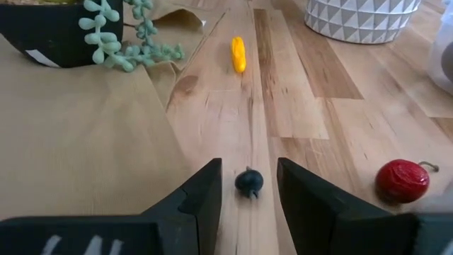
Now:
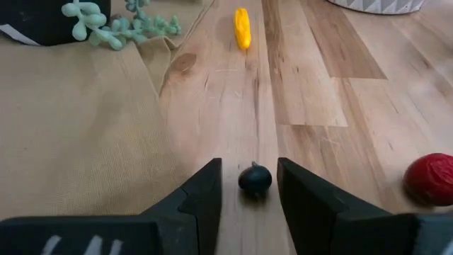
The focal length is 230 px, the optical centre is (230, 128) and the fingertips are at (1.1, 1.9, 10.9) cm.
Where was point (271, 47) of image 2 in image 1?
[263, 71]
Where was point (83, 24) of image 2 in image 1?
[101, 50]
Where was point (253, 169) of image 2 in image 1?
[247, 172]
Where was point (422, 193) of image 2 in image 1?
[387, 192]
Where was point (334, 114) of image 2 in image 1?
[317, 128]
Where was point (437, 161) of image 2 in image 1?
[398, 165]
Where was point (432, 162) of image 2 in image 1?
[394, 166]
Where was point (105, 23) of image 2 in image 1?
[119, 49]
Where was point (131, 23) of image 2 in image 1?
[141, 49]
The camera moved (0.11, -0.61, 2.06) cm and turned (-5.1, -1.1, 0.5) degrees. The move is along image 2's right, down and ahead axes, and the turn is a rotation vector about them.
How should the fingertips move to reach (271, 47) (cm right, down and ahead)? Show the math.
In image 1: (263, 71)
Lens distortion: small
Without the rotation = (263, 71) rotated by (5.1, 1.1, -0.5) degrees = (268, 48)
Shift in x = 268 − 271 = -3 px, too small to triangulate
Depth by eye ≈ 19.4 cm
Right of the camera = (x − centre x) × depth / focal length = (271 − 230) × 19.4 / 230 = 3.5 cm
Down from the camera = (y − centre y) × depth / focal length = (47 − 128) × 19.4 / 230 = -6.8 cm
Offset = (right, down, depth) − fingertips = (3.5, -6.8, 19.4) − (1.1, 1.9, 10.9) = (2.4, -8.7, 8.5) cm
Between the fingers? no
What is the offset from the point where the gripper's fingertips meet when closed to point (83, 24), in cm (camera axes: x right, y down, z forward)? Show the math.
In image 1: (101, 50)
Lens distortion: small
Without the rotation = (101, 50) rotated by (5.1, 1.1, -0.5) degrees = (102, 29)
Shift in x = 102 − 83 = 19 px
Pixels from centre = 102 − 230 = -128 px
Depth = (focal length × move right − pixels from centre × move ahead) / shift = (230 × 0.11 − (-128) × 2.06) / 19 = (25.3 − (-263.68)) / 19 = 288.98 / 19 = 15.2 cm
Right of the camera ≈ -9.9 cm
Down from the camera ≈ -6.9 cm
Offset = (right, down, depth) − fingertips = (-9.9, -6.9, 15.2) − (1.1, 1.9, 10.9) = (-11.0, -8.8, 4.3) cm
Between the fingers? no
